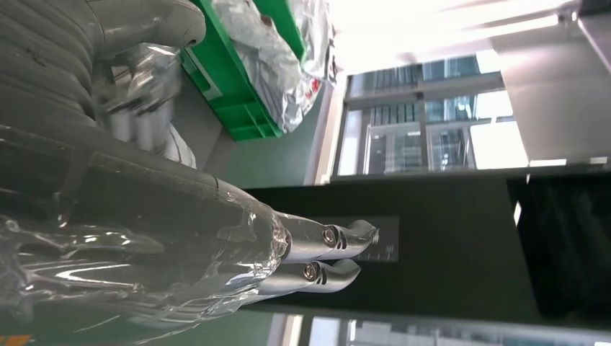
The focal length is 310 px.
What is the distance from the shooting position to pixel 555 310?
0.796 feet

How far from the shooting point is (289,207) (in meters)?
0.385

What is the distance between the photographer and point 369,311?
0.284 m

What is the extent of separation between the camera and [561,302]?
24.5 centimetres

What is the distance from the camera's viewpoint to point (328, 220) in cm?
35.5
